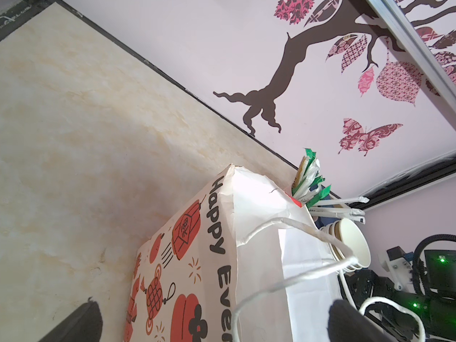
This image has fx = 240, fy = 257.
The bag seen at <198, 273> — how far ahead of the fingertips along the approach axis in mm? Format: JSON
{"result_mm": 89}
For the next grasp on the bag seen at <198, 273>, shift left or shift right? Format: JSON
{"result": "left"}
